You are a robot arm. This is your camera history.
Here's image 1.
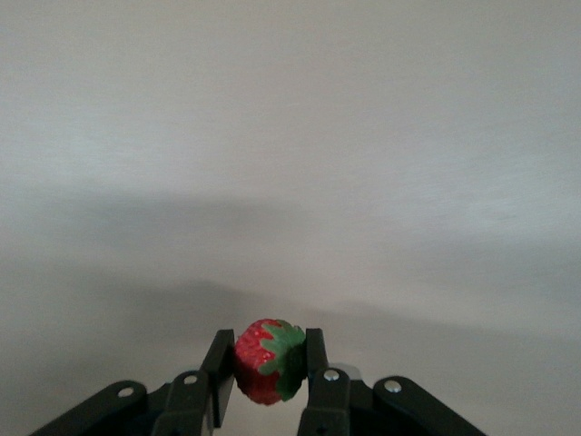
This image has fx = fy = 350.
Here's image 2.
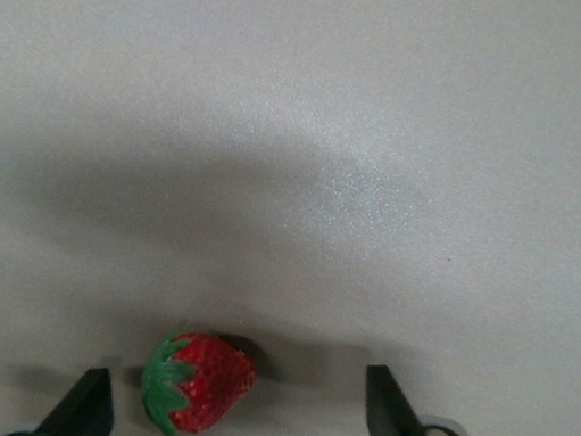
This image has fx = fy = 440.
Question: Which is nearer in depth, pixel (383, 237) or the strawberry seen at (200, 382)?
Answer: the strawberry seen at (200, 382)

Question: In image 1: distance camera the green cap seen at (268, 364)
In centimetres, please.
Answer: 13.5 cm

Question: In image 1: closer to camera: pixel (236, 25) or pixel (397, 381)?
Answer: pixel (397, 381)

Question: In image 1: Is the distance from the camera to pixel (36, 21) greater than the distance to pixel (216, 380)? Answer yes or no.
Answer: yes

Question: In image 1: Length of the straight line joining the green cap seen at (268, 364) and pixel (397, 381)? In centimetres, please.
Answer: 5.0 cm

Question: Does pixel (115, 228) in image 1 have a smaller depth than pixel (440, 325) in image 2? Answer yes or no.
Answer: no

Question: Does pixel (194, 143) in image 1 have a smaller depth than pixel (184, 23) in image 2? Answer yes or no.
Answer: no

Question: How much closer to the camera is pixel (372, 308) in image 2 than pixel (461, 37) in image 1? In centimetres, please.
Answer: 5.7 cm

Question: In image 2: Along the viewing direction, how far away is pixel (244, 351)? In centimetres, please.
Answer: 15.4 cm

